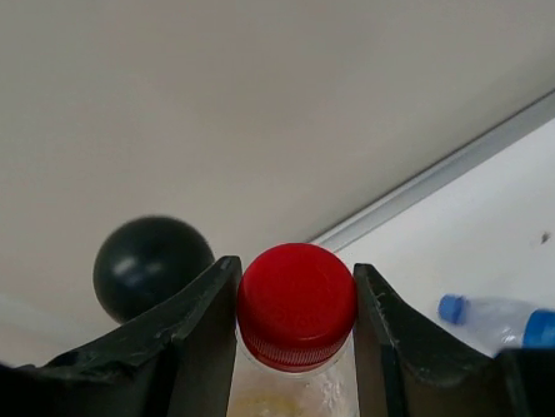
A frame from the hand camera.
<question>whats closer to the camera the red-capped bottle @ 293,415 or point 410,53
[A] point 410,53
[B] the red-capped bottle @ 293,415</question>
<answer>B</answer>
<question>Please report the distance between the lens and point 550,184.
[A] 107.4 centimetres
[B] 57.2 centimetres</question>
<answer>B</answer>
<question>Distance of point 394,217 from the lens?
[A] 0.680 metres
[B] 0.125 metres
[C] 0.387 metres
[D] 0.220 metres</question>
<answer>A</answer>
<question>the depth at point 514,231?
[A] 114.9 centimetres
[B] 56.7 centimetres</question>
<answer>B</answer>
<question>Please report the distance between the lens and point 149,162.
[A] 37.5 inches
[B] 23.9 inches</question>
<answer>B</answer>
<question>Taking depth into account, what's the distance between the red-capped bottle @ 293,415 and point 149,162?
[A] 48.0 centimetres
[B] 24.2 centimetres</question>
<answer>A</answer>
